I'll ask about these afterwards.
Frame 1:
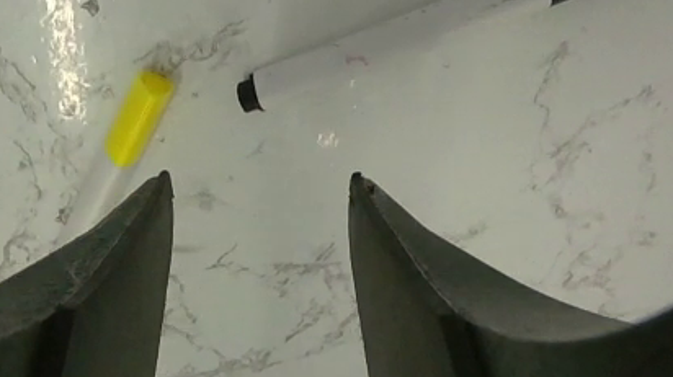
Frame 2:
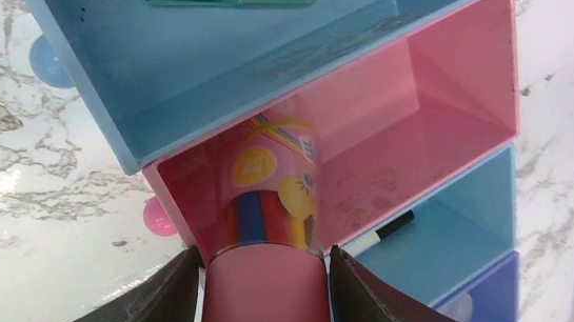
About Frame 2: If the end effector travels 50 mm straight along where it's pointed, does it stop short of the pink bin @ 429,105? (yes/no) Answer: Yes.
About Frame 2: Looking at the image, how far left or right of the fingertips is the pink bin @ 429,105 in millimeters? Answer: 104 mm to the right.
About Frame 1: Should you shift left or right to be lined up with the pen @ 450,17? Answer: Right.
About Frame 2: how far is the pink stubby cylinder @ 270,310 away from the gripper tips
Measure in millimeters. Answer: 32 mm.
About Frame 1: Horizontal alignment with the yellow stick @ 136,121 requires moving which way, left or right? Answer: Left.
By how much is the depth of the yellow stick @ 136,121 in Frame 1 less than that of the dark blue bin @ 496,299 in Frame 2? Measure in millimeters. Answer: 86 mm.
